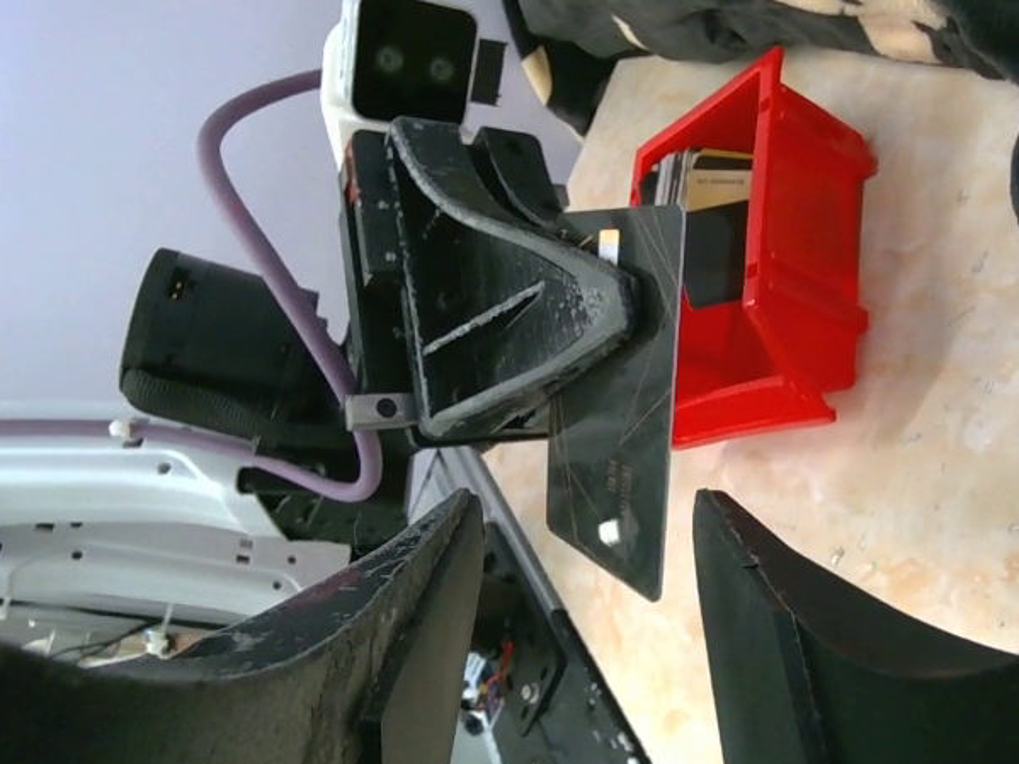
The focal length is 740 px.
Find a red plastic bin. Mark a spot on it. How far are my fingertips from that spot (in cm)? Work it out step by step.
Where the fingertips would meet: at (591, 501), depth ≈ 14.9 cm
Red plastic bin: at (783, 131), depth ≈ 35.0 cm
Forward = object depth - fingertip depth = 35.0 - 14.9 = 20.1 cm
Right of the fingertips ≈ 8.6 cm
Down from the fingertips ≈ -14.8 cm
Straight-line distance = √(forward² + right² + down²) = √(20.1² + 8.6² + (-14.8)²) = 26.4 cm
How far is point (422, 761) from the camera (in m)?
0.098
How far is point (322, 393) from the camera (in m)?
0.298
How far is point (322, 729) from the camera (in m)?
0.063
